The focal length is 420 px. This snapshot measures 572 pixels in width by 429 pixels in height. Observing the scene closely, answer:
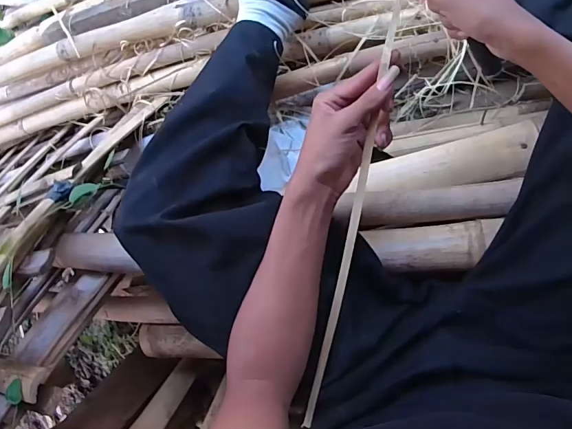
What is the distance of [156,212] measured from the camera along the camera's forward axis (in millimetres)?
426

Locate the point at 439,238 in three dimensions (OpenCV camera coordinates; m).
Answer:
(0.175, 0.031, 0.466)

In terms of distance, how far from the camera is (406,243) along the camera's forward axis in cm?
46.9

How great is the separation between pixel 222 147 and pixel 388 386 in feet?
1.079

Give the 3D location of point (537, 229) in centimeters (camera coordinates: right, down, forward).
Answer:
(25.7, 2.5, 38.2)

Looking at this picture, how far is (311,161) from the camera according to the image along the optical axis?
0.384 meters

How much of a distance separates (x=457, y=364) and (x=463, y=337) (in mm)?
30

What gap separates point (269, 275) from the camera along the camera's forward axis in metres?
0.409

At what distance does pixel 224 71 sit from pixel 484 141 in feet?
1.164

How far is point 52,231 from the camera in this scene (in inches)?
22.73

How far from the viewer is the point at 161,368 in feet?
2.363

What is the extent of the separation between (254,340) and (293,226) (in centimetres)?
12.2

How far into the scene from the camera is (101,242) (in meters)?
0.583

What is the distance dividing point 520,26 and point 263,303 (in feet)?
1.122

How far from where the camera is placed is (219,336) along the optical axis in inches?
18.61

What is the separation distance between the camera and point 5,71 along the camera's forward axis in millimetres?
892

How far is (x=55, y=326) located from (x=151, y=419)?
8.59 inches

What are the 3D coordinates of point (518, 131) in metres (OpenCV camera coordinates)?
(0.295, -0.099, 0.472)
